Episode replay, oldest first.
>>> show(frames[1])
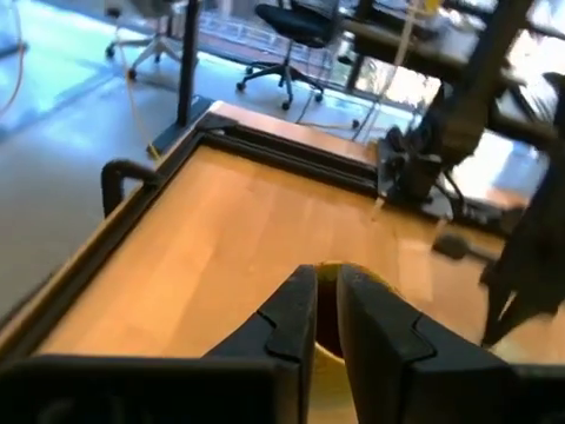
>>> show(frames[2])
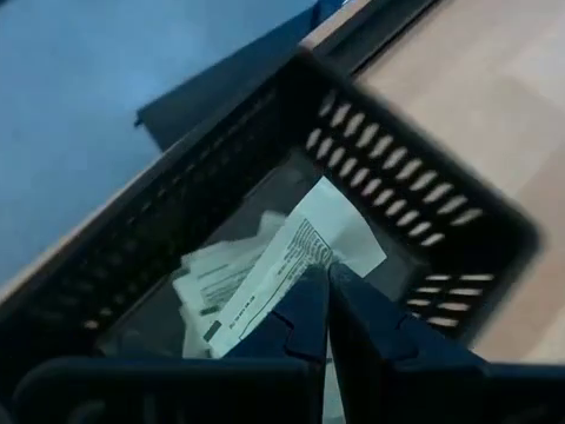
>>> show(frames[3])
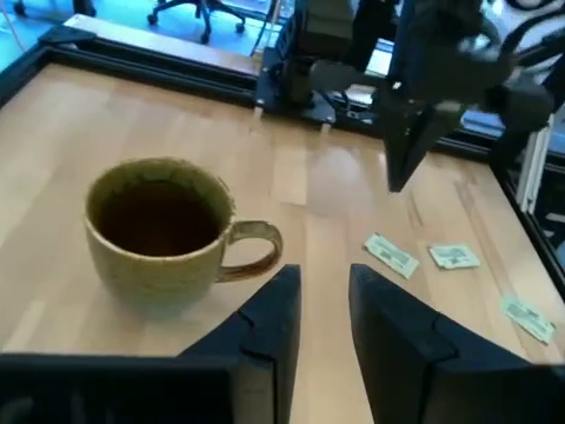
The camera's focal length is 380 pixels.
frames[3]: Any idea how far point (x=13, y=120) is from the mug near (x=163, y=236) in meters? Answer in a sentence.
The straight-line distance between point (x=13, y=120) and the mug near (x=163, y=236) is 0.27 m.
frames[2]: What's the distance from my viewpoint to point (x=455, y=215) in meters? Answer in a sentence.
The depth of point (x=455, y=215) is 0.14 m.
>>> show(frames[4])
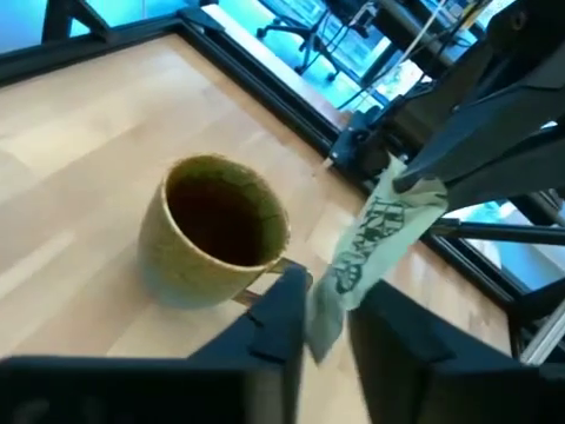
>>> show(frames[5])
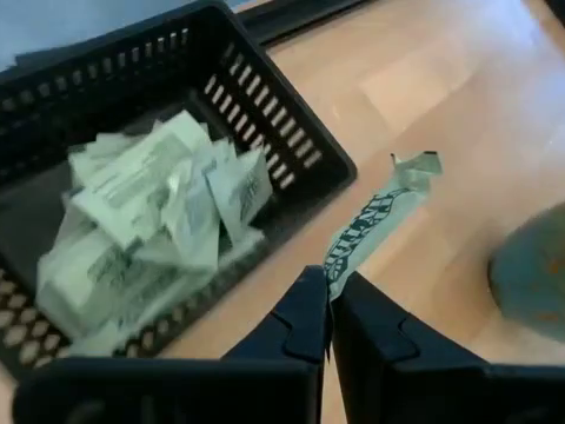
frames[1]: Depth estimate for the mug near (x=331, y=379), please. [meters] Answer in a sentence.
The estimated depth of the mug near (x=331, y=379) from the camera is 0.27 m.
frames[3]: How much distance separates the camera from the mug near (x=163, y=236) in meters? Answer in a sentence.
Looking through the camera, the mug near (x=163, y=236) is about 0.34 m away.
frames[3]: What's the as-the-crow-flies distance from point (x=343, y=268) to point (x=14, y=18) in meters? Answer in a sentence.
Going straight from point (x=343, y=268) to point (x=14, y=18) covers 2.71 m.
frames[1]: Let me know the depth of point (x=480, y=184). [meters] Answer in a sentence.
Looking through the camera, point (x=480, y=184) is about 0.72 m away.
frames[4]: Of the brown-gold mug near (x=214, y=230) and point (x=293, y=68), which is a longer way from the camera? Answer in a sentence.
Given the brown-gold mug near (x=214, y=230) and point (x=293, y=68), the farther one from the lens is point (x=293, y=68).
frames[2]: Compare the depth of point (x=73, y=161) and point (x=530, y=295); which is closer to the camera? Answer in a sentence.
Of point (x=73, y=161) and point (x=530, y=295), the lower depth value goes to point (x=530, y=295).
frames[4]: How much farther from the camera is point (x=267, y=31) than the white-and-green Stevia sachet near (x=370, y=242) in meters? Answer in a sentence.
The camera's distance to point (x=267, y=31) is greater than its distance to the white-and-green Stevia sachet near (x=370, y=242) by 2.70 m.
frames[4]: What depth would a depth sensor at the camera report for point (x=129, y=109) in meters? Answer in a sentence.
Measured from the camera, point (x=129, y=109) is 0.43 m away.
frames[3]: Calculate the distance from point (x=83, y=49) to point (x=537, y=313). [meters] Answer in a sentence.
The segment joining point (x=83, y=49) and point (x=537, y=313) has a length of 0.71 m.
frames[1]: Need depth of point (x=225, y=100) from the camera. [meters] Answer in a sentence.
Looking through the camera, point (x=225, y=100) is about 2.66 m away.
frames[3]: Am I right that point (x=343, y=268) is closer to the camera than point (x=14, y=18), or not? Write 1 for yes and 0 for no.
1
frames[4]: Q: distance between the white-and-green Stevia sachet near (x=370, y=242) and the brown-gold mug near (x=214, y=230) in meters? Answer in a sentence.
The actual distance between the white-and-green Stevia sachet near (x=370, y=242) and the brown-gold mug near (x=214, y=230) is close to 0.26 m.
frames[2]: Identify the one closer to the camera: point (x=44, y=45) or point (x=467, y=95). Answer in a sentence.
Between point (x=44, y=45) and point (x=467, y=95), the lens is nearest to point (x=467, y=95).
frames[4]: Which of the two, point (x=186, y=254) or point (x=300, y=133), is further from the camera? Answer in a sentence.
Of point (x=186, y=254) and point (x=300, y=133), the one with the larger depth is point (x=300, y=133).
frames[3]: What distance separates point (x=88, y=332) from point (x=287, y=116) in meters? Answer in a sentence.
As the crow flies, point (x=88, y=332) to point (x=287, y=116) is 0.40 m.
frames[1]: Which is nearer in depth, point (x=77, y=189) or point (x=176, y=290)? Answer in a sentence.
Between point (x=77, y=189) and point (x=176, y=290), the one closer to the camera is point (x=176, y=290).
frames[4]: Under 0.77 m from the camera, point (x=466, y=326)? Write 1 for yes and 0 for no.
1
